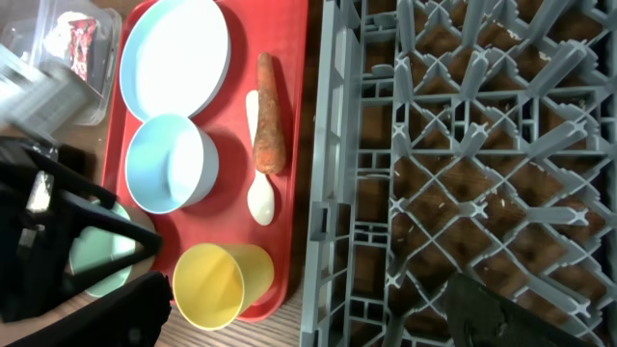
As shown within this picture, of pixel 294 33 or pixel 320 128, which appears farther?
pixel 294 33

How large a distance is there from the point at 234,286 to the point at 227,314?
45 millimetres

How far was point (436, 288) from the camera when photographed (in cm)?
28.1

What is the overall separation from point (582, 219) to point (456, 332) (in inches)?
5.96

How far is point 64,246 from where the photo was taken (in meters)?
0.169

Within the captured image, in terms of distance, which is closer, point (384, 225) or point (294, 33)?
point (384, 225)

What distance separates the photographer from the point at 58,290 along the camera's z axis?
171 mm

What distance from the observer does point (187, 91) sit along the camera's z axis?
41.3cm

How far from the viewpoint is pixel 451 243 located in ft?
0.926

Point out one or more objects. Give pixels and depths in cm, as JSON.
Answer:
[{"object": "orange carrot", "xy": [270, 110], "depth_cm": 34.1}, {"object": "pale blue bowl", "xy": [170, 165], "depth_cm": 41.1}, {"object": "pale blue plate", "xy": [178, 58], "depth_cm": 42.4}, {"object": "white spoon", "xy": [260, 200], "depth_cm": 35.2}]

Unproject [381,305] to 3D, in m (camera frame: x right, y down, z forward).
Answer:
(0.070, 0.123, 0.289)

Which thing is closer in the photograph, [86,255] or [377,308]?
[377,308]

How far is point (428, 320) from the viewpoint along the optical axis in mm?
280

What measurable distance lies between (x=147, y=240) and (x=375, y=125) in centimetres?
22.9

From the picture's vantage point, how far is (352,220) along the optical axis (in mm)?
305

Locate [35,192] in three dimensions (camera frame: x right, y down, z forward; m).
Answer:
(-0.153, 0.011, 0.175)

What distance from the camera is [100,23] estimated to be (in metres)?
0.472

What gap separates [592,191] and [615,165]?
0.031 m
